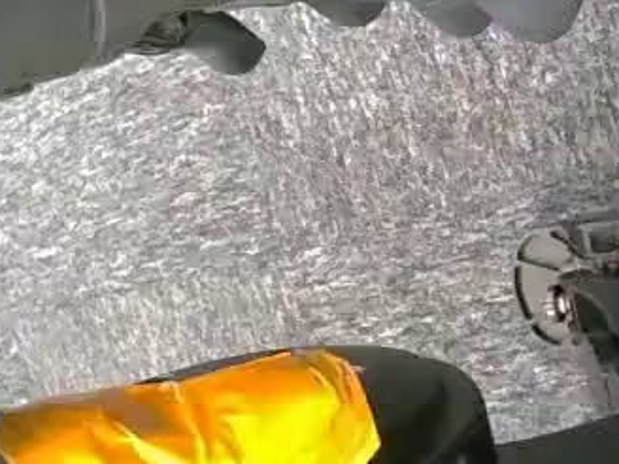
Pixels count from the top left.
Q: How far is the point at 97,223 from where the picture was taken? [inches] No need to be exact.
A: 23 in
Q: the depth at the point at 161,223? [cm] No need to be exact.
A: 55 cm
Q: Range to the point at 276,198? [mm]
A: 483 mm
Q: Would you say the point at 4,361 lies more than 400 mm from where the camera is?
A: yes
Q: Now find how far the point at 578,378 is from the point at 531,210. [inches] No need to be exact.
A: 3 in
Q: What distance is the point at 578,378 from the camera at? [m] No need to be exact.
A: 0.39 m
